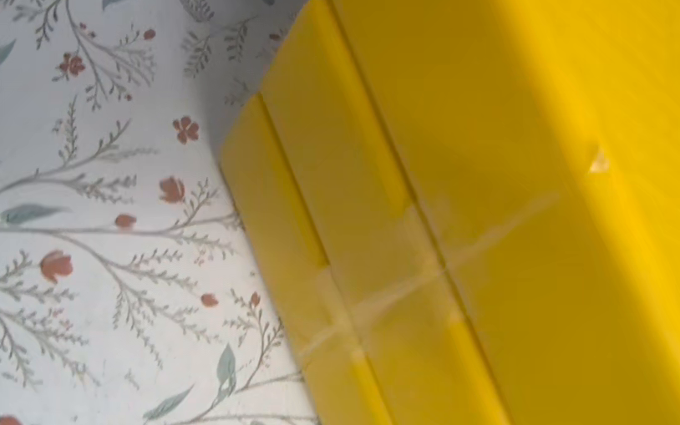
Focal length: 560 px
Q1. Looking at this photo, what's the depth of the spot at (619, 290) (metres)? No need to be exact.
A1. roughly 0.15 metres

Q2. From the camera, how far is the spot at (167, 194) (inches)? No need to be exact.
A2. roughly 13 inches

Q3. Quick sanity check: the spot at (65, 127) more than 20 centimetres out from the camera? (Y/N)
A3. Y

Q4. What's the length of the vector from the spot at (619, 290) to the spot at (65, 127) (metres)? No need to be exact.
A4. roughly 0.29 metres

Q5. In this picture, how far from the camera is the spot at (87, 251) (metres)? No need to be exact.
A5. roughly 0.30 metres

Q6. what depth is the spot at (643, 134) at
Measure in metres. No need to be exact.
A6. roughly 0.17 metres

